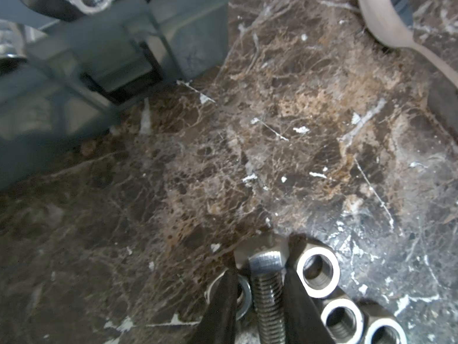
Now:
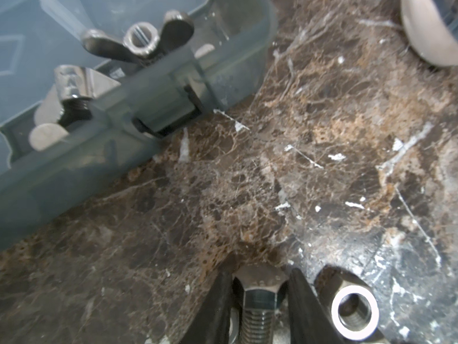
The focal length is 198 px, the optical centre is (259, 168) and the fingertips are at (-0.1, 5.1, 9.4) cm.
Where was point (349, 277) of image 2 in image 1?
[314, 241]
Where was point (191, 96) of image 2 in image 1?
[147, 54]
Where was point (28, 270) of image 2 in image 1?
out of view
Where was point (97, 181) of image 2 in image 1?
[42, 153]
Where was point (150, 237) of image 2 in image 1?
[108, 214]
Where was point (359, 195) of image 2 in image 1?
[322, 165]
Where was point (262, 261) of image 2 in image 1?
[230, 233]
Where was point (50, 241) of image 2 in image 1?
out of view
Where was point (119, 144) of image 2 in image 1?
[68, 110]
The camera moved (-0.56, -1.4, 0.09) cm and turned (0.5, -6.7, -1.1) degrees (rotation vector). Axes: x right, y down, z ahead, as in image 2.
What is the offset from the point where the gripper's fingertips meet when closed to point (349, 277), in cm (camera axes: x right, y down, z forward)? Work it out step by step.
In image 1: (314, 241)
Lens distortion: small, but non-square pixels can throw off triangulation
Estimated depth ≈ 10.5 cm
Right of the camera ≈ 4.8 cm
Down from the camera ≈ 5.4 cm
From the fingertips = (right, down, depth) - fingertips = (4.8, 5.4, 10.5) - (-0.1, 5.1, 9.4) = (4.9, 0.3, 1.1) cm
Between the fingers? maybe
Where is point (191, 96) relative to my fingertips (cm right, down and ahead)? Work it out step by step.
In image 1: (147, 54)
Lens distortion: small
Corrected for the turn = (147, 54) rotated by (-0.5, 6.7, 1.1) degrees = (178, 61)
Shift in y = 61 - 96 = -35 px
Pixels from centre = 61 - 168 = -107 px
Depth = (focal length × move down - pixels from centre × move ahead) / shift = (198 × (-1.4) - (-107) × 0.09) / (-35) = (-277.2 - (-9.63)) / (-35) = -267.57 / (-35) = 7.6 cm
Right of the camera ≈ -2.6 cm
Down from the camera ≈ -2.6 cm
From the fingertips = (right, down, depth) - fingertips = (-2.6, -2.6, 7.6) - (-0.1, 5.1, 9.4) = (-2.5, -7.7, -1.8) cm
Between the fingers? no
